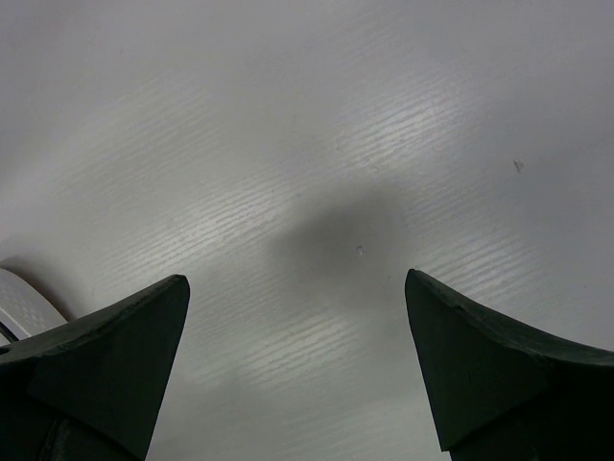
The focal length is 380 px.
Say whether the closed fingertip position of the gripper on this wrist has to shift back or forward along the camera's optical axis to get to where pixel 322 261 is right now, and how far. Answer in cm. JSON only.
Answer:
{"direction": "forward", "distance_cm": 6.2}

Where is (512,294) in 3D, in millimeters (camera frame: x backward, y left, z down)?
(-201, -109, 33)

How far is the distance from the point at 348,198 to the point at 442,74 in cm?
7.8

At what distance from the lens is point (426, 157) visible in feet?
0.646

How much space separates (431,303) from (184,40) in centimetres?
18.6

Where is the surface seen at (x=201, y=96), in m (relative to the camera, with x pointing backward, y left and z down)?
(-0.207, 0.058, -0.075)

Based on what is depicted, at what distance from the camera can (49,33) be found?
0.697 ft

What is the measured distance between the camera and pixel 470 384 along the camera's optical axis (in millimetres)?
90

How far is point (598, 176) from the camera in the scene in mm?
188

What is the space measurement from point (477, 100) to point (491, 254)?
7.9 centimetres

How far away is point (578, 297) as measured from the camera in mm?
197

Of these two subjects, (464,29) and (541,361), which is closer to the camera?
(541,361)

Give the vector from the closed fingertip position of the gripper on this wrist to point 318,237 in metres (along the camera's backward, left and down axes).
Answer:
(-0.060, -0.011, -0.017)

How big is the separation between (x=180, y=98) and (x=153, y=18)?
0.045 m

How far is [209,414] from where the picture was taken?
0.232 m

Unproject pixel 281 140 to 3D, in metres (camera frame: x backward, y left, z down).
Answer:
(-0.205, 0.015, -0.050)

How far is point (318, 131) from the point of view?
202 mm

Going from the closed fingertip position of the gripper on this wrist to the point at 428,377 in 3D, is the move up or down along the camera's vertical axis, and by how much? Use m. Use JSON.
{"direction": "down", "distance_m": 0.028}

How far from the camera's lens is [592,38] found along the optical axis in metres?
0.181

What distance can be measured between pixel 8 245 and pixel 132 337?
0.191m

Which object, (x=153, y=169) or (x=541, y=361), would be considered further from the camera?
(x=153, y=169)

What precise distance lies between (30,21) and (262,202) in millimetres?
168

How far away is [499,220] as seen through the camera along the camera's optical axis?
197mm

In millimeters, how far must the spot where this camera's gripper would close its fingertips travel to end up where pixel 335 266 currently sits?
64
